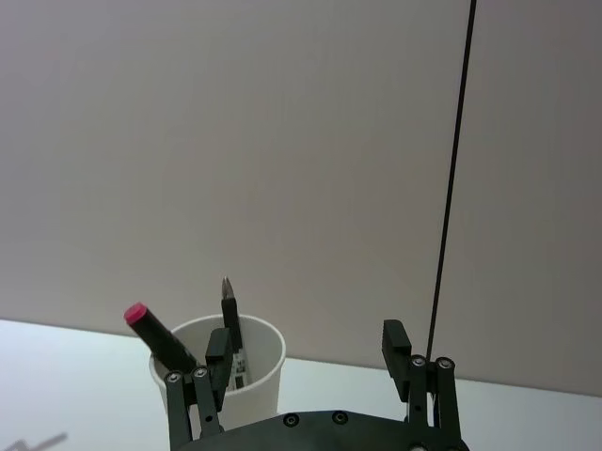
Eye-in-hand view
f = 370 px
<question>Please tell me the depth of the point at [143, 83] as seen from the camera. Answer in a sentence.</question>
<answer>The camera sees the point at [143, 83] at a depth of 0.352 meters.</answer>
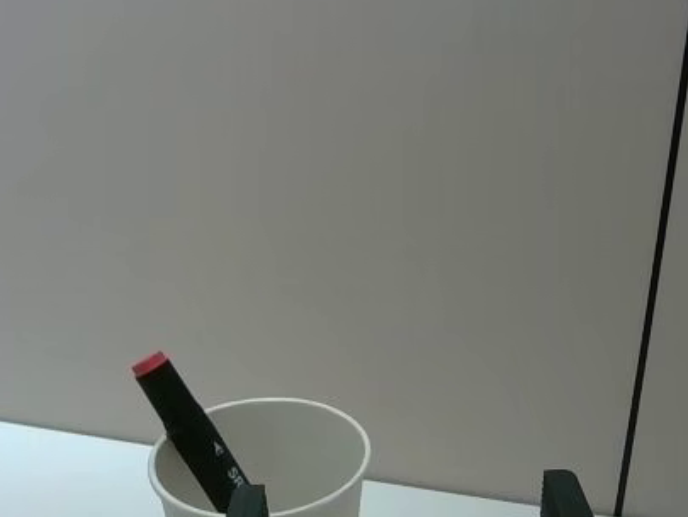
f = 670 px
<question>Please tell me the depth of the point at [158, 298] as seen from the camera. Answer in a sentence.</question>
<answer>The camera sees the point at [158, 298] at a depth of 0.453 meters.</answer>
